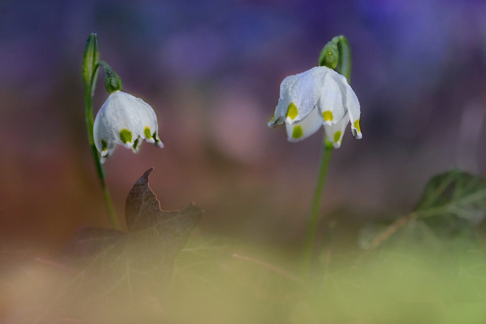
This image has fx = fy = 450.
Find the distance between the green bud sheath at 90,58 and the camera. (Unit: centimeters) A rough figure will do.
Answer:
14
Please tell me whether the spot at pixel 149,275 or the green flower stem at 327,148 is farther from the camera.
Answer:
green flower stem at 327,148
Please determine how far apart the white bell-shaped flower at 317,105 and the green flower stem at 327,148 are. (Unit: centimeters) A rough figure will do.
Answer:
3
which is deeper the spot at pixel 423,223 or the curved green stem at 88,116
Answer:
spot at pixel 423,223
Camera distance of the white bell-shaped flower at 317,105, in centimeters? A rough figure will do.
Answer:
14
